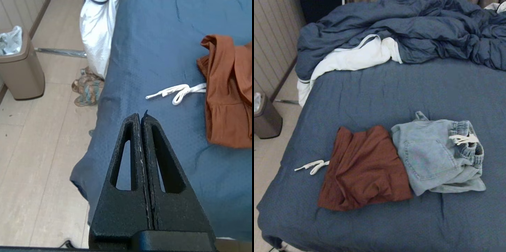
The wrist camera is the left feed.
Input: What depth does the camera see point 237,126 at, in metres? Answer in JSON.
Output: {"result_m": 0.437}
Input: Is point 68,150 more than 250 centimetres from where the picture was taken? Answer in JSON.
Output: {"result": false}
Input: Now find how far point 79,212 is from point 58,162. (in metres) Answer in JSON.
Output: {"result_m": 0.262}
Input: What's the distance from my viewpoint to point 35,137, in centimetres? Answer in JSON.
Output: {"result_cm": 116.2}
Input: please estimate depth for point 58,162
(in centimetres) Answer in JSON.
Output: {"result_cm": 109.0}
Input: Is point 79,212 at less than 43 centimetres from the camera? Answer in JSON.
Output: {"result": false}
